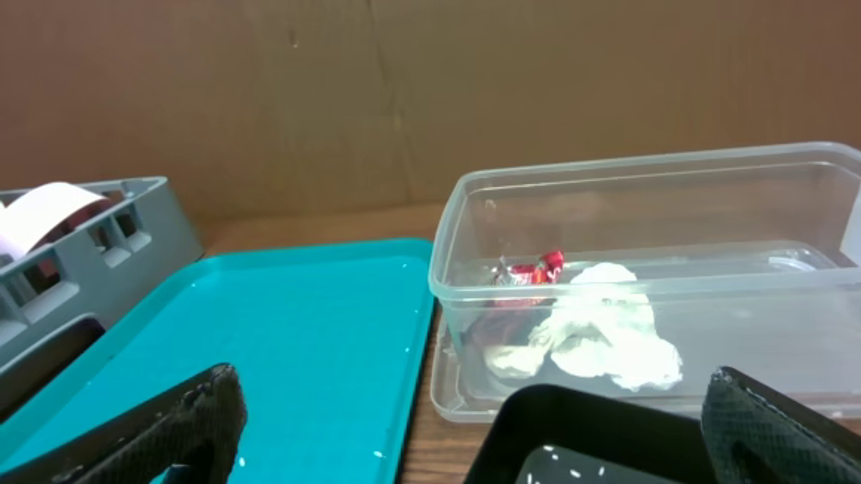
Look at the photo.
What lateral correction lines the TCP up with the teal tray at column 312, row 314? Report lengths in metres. left by 0.149 m
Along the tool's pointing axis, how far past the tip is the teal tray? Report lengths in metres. 0.295 m
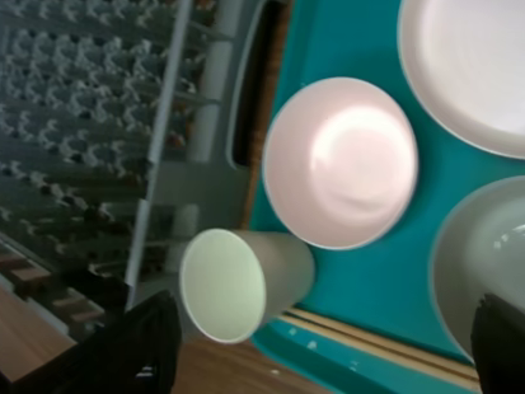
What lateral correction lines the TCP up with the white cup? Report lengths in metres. left by 0.052 m
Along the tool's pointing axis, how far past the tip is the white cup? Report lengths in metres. 0.148 m
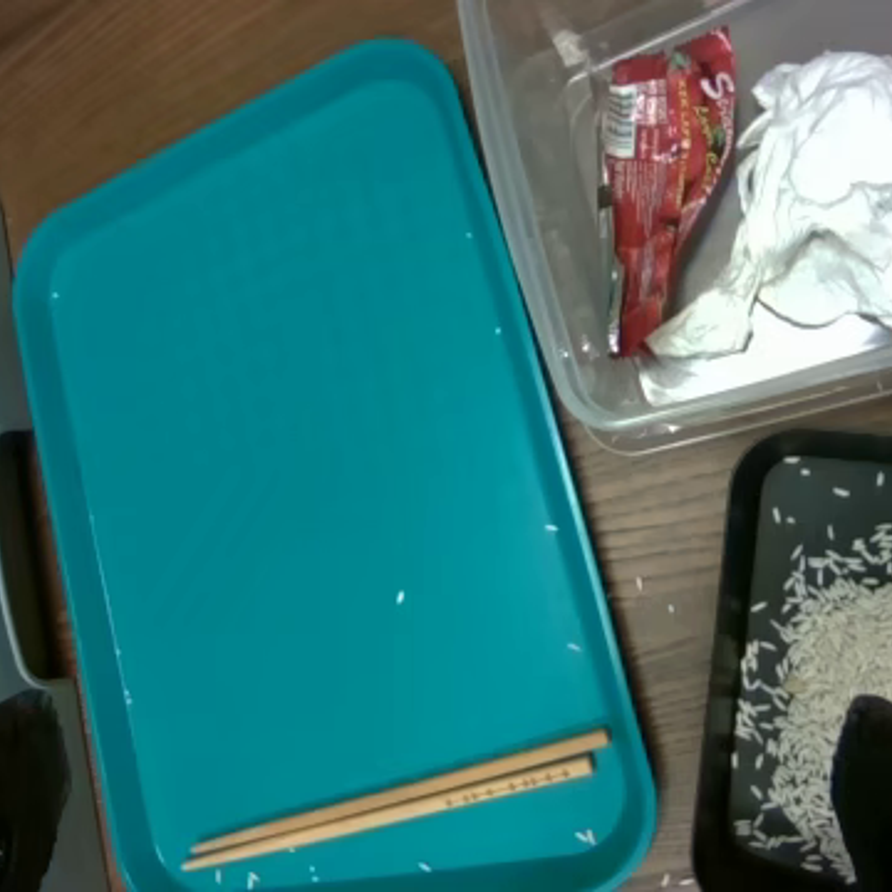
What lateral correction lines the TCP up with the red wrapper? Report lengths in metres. right by 0.090 m
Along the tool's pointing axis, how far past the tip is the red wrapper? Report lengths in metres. 0.291 m
